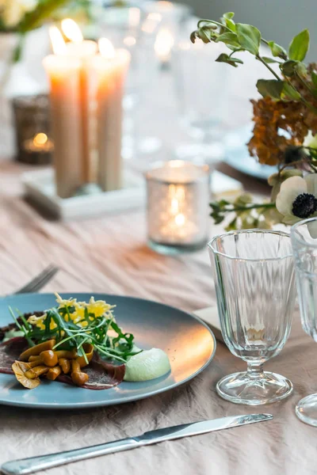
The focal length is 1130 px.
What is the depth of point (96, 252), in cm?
114.4
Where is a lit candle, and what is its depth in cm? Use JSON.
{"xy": [66, 115], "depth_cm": 123.3}
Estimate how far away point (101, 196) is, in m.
1.261
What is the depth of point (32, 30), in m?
1.495
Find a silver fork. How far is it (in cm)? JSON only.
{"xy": [39, 280], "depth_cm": 105.0}
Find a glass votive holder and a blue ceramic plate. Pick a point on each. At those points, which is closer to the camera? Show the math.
Glass votive holder: pixel (177, 207), depth ≈ 113.2 cm
Blue ceramic plate: pixel (243, 155), depth ≈ 136.0 cm
Compare the depths: 113.2 < 136.0
Answer: glass votive holder
